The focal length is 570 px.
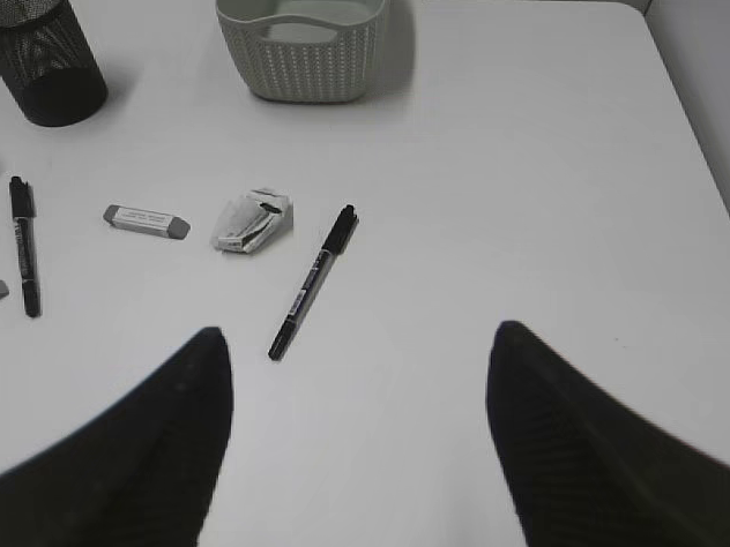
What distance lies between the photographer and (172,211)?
462mm

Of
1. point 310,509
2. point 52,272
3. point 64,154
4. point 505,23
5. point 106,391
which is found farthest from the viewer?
point 505,23

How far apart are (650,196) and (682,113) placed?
11.6 cm

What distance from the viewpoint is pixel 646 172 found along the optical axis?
0.481 m

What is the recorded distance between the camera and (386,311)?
409 mm

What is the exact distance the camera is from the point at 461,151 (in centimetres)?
49.8

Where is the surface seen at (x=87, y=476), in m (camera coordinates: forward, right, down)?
(0.070, -0.033, 0.024)

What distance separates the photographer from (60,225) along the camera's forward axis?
455mm

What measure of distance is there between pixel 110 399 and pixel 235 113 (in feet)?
0.922

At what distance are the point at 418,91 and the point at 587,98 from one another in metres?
0.160

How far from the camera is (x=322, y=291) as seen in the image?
418 mm

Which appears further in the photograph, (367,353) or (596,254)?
(596,254)

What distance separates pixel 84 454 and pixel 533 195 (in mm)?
440

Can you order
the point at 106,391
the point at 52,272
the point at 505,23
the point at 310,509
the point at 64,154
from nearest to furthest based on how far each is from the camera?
the point at 310,509 → the point at 106,391 → the point at 52,272 → the point at 64,154 → the point at 505,23

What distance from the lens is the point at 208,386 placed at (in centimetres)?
10.3

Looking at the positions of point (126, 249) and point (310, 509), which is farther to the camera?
point (126, 249)

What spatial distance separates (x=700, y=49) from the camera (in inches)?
20.87

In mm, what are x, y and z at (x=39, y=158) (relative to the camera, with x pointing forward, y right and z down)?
(495, -283, -100)

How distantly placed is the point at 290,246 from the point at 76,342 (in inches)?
6.40

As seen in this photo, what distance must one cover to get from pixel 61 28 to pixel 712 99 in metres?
0.572

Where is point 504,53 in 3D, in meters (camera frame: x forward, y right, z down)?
(0.574, 0.142, -0.225)

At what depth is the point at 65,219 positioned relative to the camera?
0.458m

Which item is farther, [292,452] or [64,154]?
[64,154]
